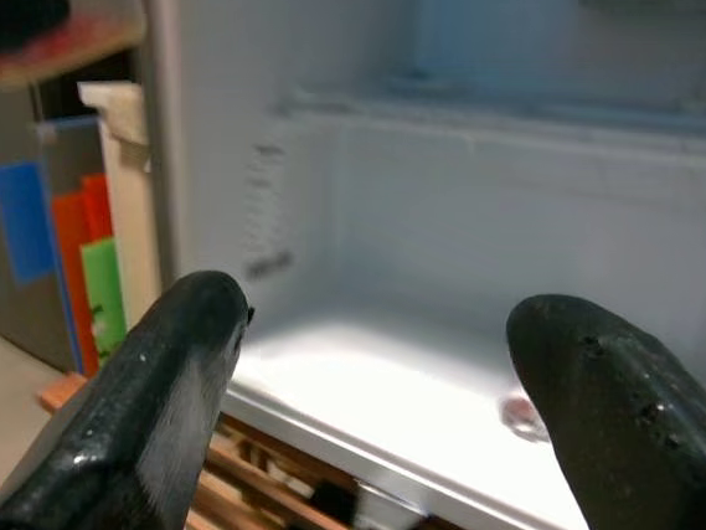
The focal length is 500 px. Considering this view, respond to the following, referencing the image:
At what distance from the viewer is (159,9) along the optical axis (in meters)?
0.293

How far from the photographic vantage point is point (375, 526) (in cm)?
30.7

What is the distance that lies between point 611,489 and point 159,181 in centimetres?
33.2

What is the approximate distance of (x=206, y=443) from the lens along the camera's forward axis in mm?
83

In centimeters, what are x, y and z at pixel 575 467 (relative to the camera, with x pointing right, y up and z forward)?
(3.6, -3.3, 8.1)

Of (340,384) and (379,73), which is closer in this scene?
(340,384)

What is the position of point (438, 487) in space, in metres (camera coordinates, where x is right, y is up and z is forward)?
(0.052, -0.135, 0.305)

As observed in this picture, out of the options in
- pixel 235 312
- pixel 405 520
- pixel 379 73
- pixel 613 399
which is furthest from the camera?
pixel 379 73

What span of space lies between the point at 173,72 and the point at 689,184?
0.346 m

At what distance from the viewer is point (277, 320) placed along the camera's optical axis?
1.448 ft

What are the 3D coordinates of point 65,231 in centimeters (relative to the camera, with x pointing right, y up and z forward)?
(-59.7, 6.9, 102.1)

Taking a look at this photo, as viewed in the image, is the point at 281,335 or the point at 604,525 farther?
the point at 281,335

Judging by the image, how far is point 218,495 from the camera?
0.332 meters

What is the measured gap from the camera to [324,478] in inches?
13.78

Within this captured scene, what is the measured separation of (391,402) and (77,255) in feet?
3.064

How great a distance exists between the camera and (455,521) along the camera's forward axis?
30.3 centimetres

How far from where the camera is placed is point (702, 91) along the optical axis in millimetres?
439

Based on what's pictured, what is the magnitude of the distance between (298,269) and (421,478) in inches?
8.74

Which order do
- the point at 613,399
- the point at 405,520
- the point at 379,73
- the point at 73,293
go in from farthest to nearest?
1. the point at 73,293
2. the point at 379,73
3. the point at 405,520
4. the point at 613,399

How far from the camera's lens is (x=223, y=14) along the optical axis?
32.5 centimetres

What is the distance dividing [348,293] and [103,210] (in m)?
0.778

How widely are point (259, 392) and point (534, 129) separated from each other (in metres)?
0.284

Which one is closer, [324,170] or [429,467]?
[429,467]
